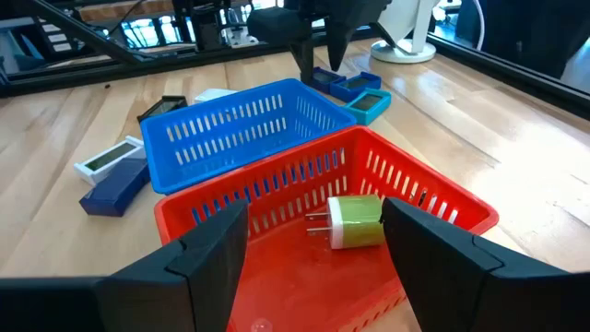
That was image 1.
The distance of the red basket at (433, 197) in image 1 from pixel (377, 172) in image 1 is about 47 millimeters.
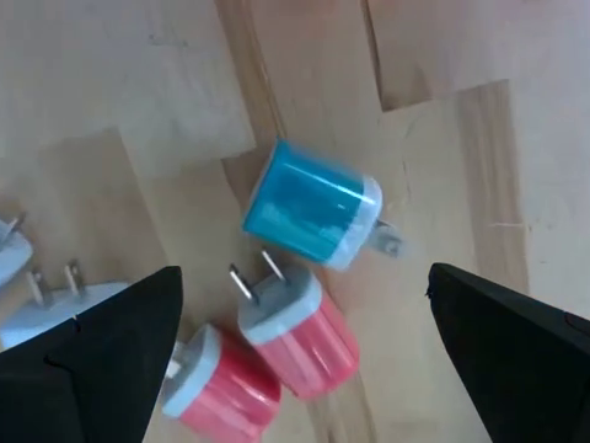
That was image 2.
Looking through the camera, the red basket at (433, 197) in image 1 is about 182 millimeters away.
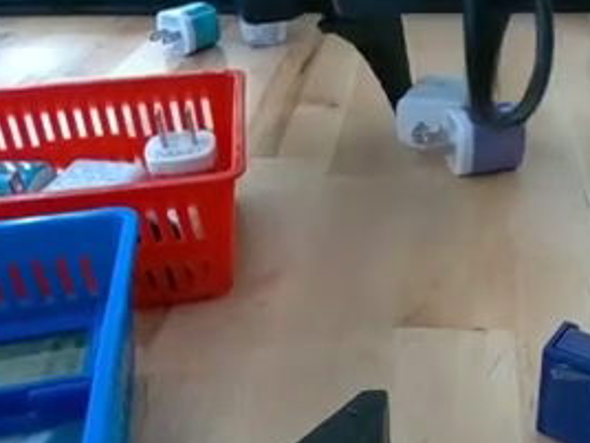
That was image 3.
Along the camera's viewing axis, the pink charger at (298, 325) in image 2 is 129 millimeters out.
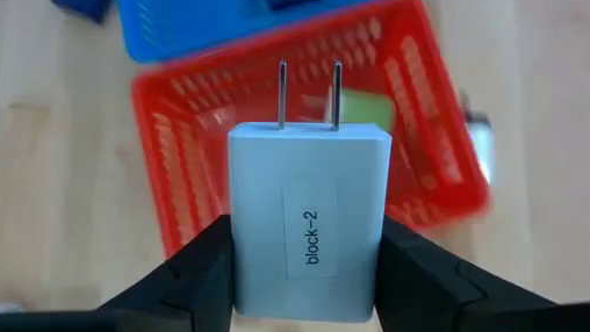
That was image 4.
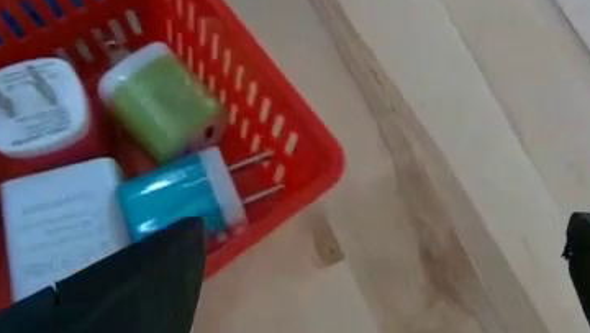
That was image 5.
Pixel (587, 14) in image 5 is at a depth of 240 millimeters.
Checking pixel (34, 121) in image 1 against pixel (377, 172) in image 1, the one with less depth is pixel (377, 172) in image 1.
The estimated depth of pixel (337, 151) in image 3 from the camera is 399 millimeters.
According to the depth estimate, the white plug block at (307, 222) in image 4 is 88 millimeters from the camera.
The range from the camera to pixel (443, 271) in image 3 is 289 millimeters.
